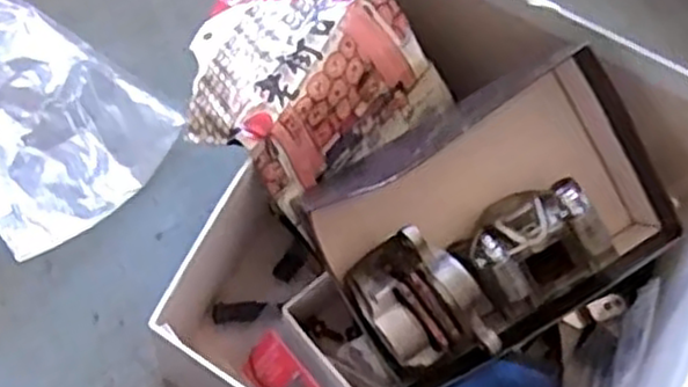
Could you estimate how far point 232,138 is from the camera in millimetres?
532

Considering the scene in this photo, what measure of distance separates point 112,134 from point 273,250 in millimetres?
171

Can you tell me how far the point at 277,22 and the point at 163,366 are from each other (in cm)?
26.9

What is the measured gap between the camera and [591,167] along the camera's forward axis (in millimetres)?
610

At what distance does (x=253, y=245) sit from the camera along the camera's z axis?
25.32 inches

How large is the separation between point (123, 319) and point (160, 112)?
0.563 ft

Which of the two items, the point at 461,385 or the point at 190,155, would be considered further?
the point at 190,155

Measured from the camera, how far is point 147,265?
64.9cm

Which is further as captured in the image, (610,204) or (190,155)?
(190,155)

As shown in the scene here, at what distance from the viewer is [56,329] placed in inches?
24.30

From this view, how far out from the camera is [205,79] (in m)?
0.559

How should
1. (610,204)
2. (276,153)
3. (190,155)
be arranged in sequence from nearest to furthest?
(276,153), (610,204), (190,155)

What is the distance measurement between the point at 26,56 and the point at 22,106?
0.043 metres

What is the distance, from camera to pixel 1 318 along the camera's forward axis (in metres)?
0.612

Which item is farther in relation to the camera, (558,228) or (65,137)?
(65,137)

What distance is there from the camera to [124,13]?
694 mm

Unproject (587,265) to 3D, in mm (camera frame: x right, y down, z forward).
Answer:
(154, 46, 560)

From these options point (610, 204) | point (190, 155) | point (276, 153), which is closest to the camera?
point (276, 153)

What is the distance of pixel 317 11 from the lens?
585 mm

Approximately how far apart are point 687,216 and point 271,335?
0.320 m

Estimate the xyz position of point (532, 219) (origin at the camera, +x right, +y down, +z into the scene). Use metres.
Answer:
(0.122, 0.017, 0.569)

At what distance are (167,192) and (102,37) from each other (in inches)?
6.03

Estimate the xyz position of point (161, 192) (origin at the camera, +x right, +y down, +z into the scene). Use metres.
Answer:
(-0.151, 0.000, 0.672)
